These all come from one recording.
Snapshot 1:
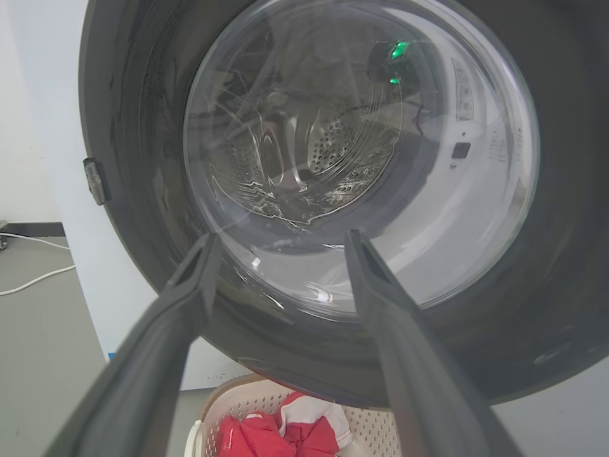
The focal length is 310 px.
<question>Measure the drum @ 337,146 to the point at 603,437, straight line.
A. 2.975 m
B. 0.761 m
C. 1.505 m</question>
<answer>B</answer>
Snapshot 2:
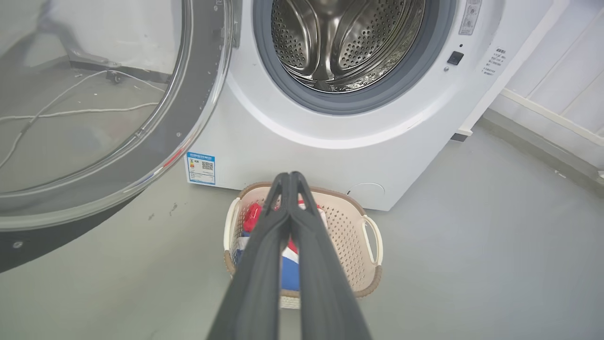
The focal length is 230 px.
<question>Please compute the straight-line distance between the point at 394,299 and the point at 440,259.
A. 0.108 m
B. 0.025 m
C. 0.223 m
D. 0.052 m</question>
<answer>C</answer>
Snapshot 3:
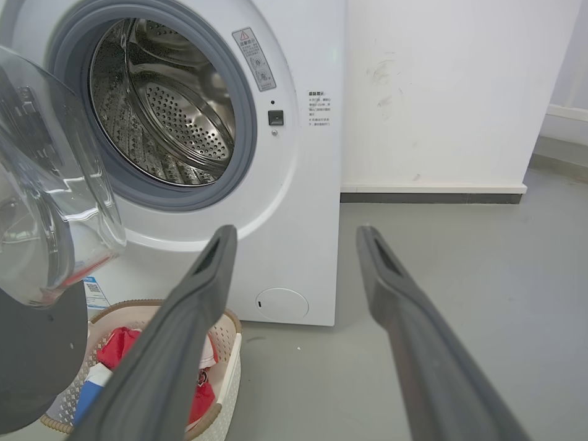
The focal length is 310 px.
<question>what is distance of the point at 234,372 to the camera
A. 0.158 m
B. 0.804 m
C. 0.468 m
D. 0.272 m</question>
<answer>C</answer>
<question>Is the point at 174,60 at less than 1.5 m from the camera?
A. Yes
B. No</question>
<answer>A</answer>
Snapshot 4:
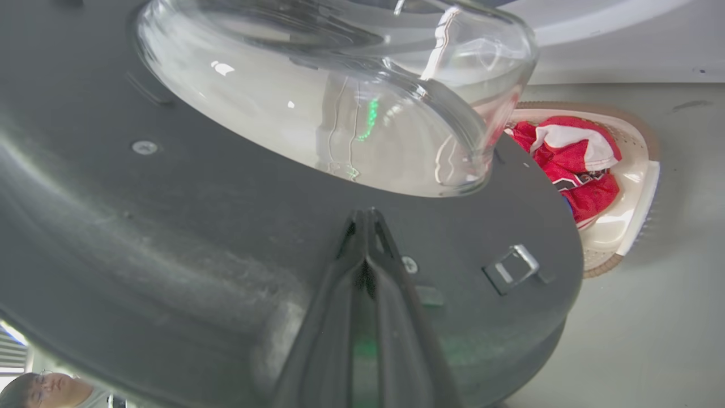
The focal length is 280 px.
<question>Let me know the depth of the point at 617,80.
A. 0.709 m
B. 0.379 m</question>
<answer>B</answer>
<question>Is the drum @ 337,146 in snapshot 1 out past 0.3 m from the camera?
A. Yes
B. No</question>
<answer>A</answer>
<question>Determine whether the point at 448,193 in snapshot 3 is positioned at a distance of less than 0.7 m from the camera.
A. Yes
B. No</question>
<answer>B</answer>
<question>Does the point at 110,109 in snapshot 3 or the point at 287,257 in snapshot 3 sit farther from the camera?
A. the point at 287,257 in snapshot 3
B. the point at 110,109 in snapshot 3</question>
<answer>B</answer>
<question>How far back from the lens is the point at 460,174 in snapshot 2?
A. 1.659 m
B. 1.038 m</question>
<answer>B</answer>
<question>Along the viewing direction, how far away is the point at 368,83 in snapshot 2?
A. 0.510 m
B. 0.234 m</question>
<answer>A</answer>
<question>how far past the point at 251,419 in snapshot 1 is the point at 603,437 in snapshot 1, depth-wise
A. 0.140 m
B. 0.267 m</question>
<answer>A</answer>
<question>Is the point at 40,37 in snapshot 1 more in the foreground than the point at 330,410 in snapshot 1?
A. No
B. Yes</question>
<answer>B</answer>
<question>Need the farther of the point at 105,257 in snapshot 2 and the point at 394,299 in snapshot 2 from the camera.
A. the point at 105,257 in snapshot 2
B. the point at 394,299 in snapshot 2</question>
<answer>B</answer>
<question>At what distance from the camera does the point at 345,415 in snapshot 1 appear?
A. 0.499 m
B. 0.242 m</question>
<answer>A</answer>
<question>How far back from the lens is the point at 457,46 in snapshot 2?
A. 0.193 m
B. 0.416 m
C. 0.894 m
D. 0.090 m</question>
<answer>B</answer>
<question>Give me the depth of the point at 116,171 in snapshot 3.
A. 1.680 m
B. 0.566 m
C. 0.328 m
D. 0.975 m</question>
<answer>B</answer>
